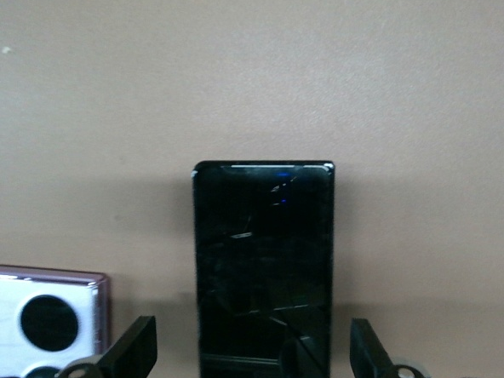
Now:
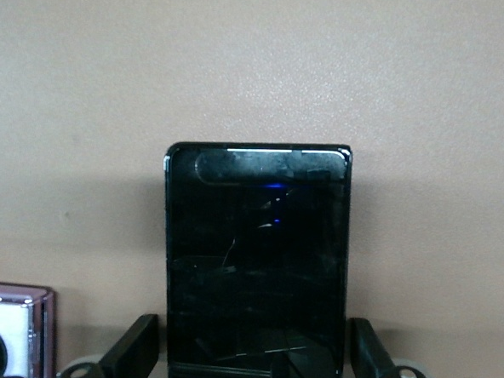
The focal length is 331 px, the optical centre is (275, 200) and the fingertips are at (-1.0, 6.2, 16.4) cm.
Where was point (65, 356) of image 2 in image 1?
[117, 325]
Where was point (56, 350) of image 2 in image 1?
[111, 320]
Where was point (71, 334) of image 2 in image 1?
[122, 308]
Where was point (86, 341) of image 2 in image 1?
[133, 314]
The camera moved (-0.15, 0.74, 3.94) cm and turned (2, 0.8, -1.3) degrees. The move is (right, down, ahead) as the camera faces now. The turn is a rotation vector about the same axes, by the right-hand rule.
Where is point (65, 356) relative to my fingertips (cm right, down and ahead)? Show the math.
In image 1: (117, 325)
Lens distortion: small
Without the rotation = (117, 325) rotated by (-2, -0.8, 1.3) degrees = (106, 336)
Disparity in x = 106 - 65 = 41 px
Pixels from centre = 106 - 275 = -169 px
Depth = (focal length * move right - pixels from centre * move ahead) / disparity = (331 * (-0.15) - (-169) * 3.94) / 41 = (-49.65 - (-665.86)) / 41 = 616.21 / 41 = 15.0 cm
Right of the camera: about -9.6 cm
Down from the camera: about 7.2 cm
Offset = (right, down, depth) - fingertips = (-9.6, 7.2, 15.0) - (-1.0, 6.2, 16.4) = (-8.6, 1.0, -1.4) cm
If I closed now, would that point be between the fingertips? no
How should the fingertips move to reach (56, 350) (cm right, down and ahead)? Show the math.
In image 1: (111, 320)
Lens distortion: small
Without the rotation = (111, 320) rotated by (-2, -0.8, 1.3) degrees = (100, 330)
Disparity in x = 100 - 56 = 44 px
Pixels from centre = 100 - 275 = -175 px
Depth = (focal length * move right - pixels from centre * move ahead) / disparity = (331 * (-0.15) - (-175) * 3.94) / 44 = (-49.65 - (-689.5)) / 44 = 639.85 / 44 = 14.5 cm
Right of the camera: about -9.7 cm
Down from the camera: about 6.7 cm
Offset = (right, down, depth) - fingertips = (-9.7, 6.7, 14.5) - (-1.0, 6.2, 16.4) = (-8.7, 0.5, -1.9) cm
If I closed now, would that point be between the fingertips? no
